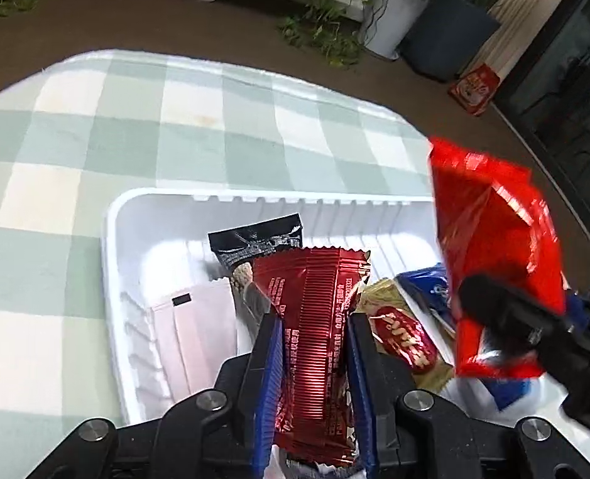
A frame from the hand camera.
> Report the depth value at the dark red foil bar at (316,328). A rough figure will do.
120 millimeters.
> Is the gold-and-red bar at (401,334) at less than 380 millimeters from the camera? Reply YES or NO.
YES.
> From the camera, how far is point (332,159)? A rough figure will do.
355 millimeters.
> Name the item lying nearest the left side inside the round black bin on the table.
The bin is white and rectangular; a pale sachet.
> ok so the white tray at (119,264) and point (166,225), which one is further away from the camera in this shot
Point (166,225).
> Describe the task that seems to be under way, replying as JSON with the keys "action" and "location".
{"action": "picking up or placing wrapped packets", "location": "plastic container on a table"}
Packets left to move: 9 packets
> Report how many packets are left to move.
There are 9 packets left to move.
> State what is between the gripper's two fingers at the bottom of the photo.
A dark red, shiny foil-wrapped packet is between the fingers.
